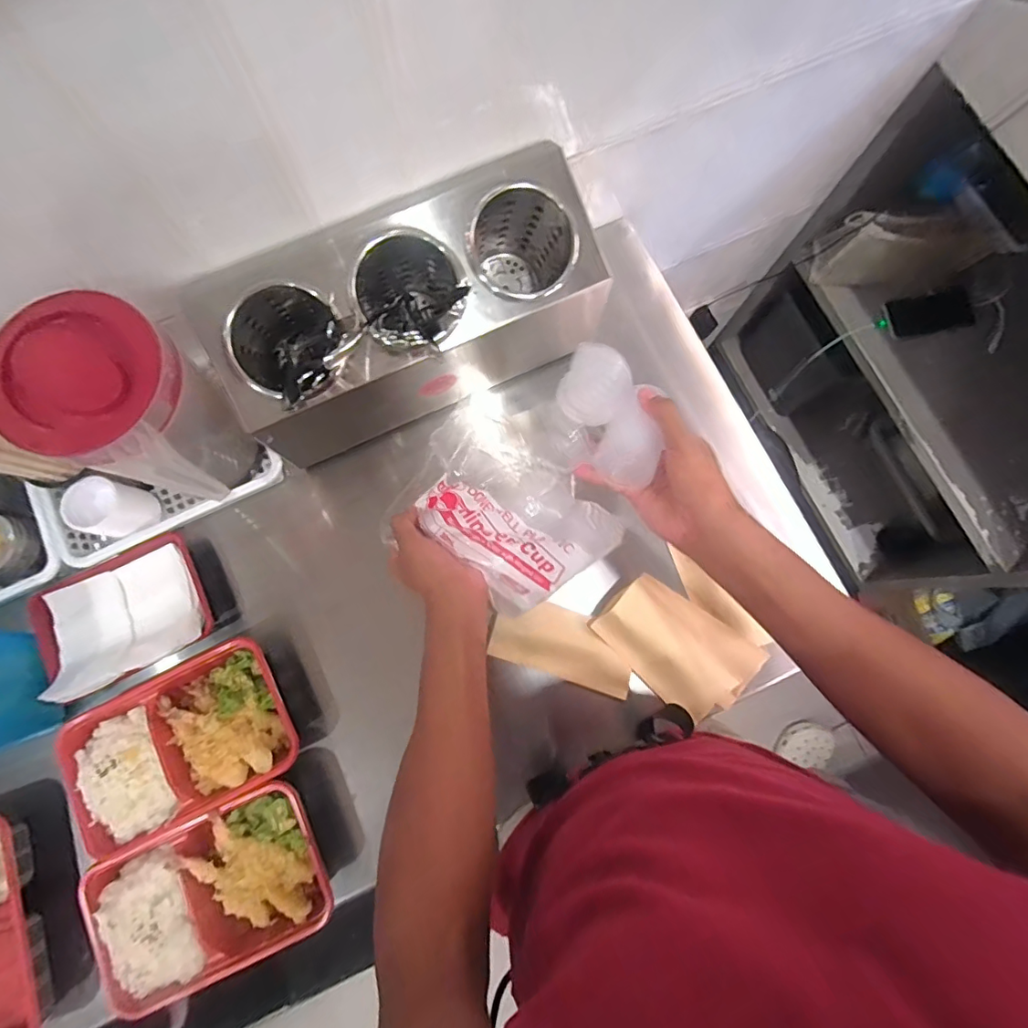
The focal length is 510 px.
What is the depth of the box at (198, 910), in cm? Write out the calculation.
Opposite edges: (94, 955), (319, 850)
Real span ≈ 24.2 cm
Apparent span = √((319 - 94)² + (955 - 850)²) = 248 px
Depth = focal length × real span / apparent span = 510 × 24.2 / 248 = 49.8 cm
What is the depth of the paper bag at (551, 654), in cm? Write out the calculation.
Opposite edges: (493, 623), (631, 670)
Real span ≈ 15.9 cm
Apparent span = √((631 - 493)² + (670 - 623)²) = 146 px
Depth = focal length × real span / apparent span = 510 × 15.9 / 146 = 55.5 cm
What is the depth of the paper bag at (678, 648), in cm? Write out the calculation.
Opposite edges: (606, 605), (740, 695)
Real span ≈ 17.4 cm
Apparent span = √((740 - 606)² + (695 - 605)²) = 161 px
Depth = focal length × real span / apparent span = 510 × 17.4 / 161 = 55.1 cm
